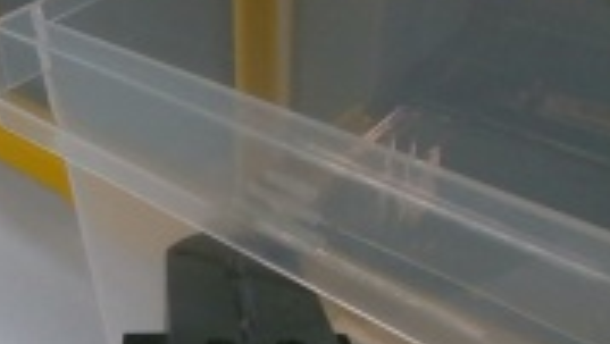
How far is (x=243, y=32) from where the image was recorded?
16.6 cm

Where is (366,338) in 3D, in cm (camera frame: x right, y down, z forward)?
(0.8, 2.2, 9.9)

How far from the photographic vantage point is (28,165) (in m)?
0.236

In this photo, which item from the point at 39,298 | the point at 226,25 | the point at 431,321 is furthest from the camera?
the point at 39,298

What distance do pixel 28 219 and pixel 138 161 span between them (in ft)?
0.492

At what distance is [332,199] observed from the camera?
0.276 feet

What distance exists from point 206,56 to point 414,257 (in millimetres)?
96

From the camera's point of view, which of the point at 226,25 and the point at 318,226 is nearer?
the point at 318,226

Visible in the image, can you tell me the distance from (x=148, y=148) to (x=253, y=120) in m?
0.020

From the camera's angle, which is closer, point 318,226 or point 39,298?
point 318,226

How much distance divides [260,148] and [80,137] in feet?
0.116

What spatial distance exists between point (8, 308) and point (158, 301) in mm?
89

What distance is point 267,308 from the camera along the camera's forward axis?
0.090 m

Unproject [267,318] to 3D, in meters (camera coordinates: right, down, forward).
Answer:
(-0.005, 0.017, 0.087)

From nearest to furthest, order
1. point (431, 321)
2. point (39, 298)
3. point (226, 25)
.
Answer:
point (431, 321) → point (226, 25) → point (39, 298)

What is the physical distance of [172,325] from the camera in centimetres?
8.5

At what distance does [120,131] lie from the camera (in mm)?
99

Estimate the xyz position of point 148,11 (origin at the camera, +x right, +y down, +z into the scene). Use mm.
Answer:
(-29, -29, 134)

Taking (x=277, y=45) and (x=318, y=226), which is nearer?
(x=318, y=226)

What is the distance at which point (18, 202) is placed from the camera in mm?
242

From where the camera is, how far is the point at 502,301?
7.5 centimetres

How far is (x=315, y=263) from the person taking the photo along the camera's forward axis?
9.1cm
